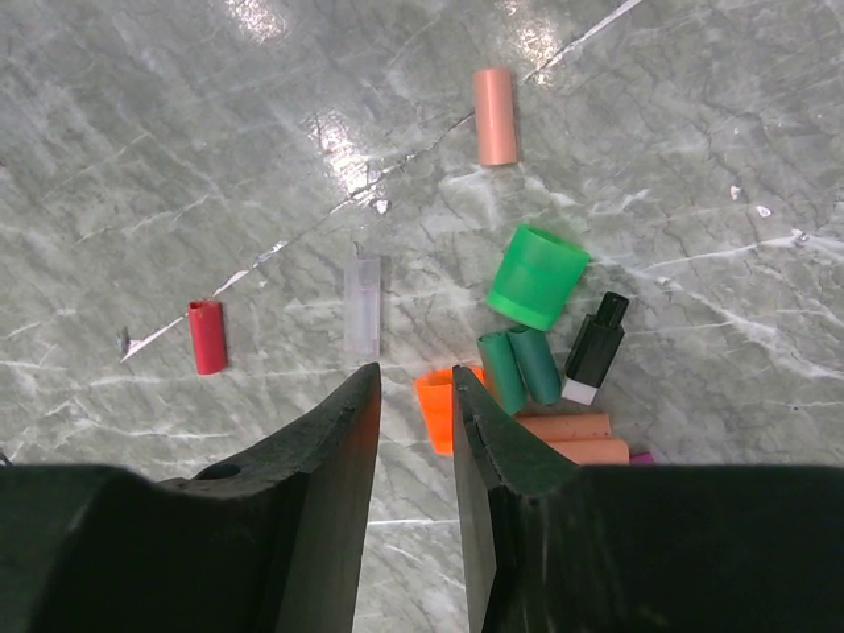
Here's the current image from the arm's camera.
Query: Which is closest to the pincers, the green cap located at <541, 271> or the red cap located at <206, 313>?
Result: the green cap
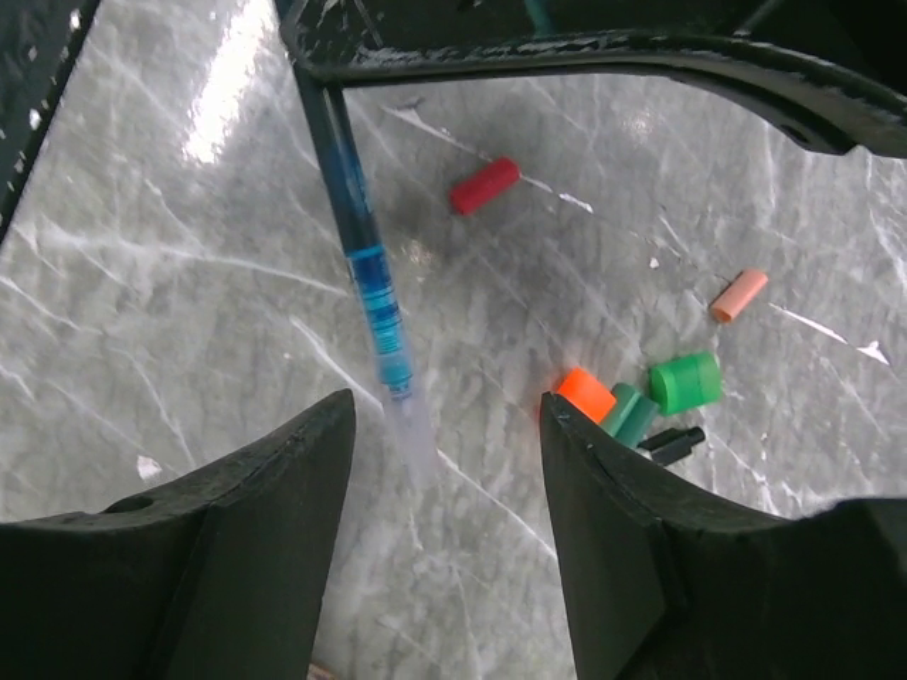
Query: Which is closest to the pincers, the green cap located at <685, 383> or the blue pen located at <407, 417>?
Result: the blue pen
